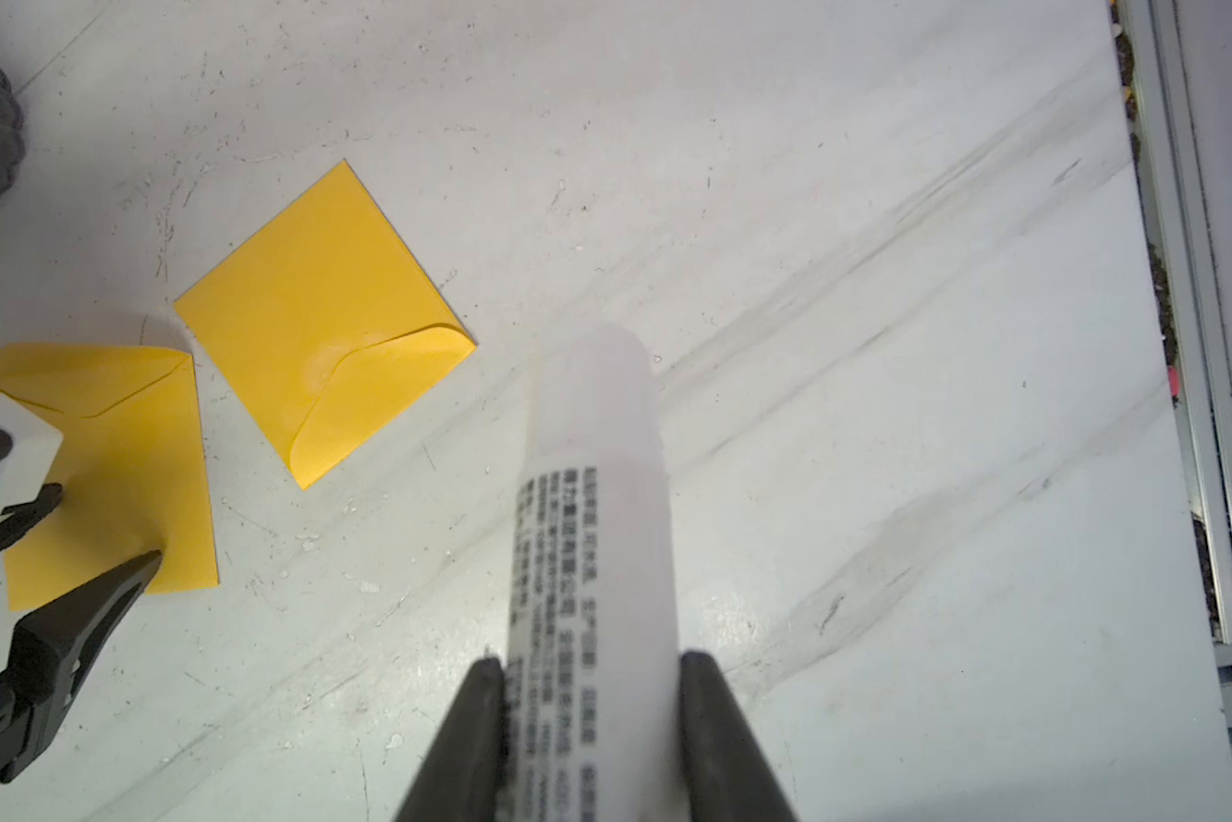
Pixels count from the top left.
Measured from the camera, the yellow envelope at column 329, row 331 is 12.3 in away.
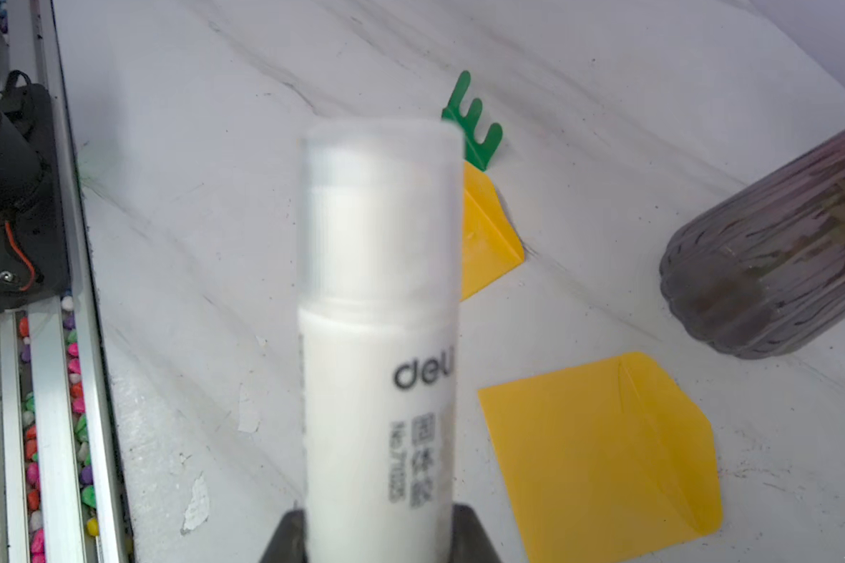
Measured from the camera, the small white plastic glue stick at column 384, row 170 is 2.5 in away.
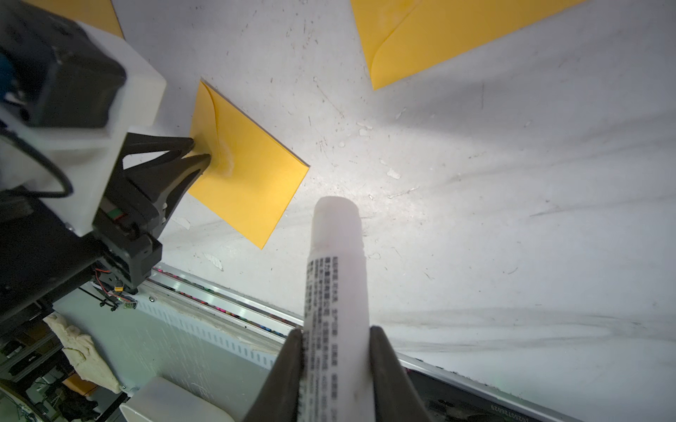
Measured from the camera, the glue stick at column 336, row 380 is 2.6 in away.
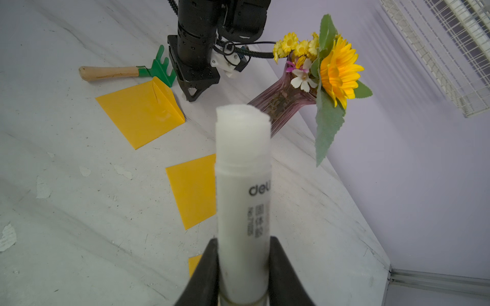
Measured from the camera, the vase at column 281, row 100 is 12.0 in away.
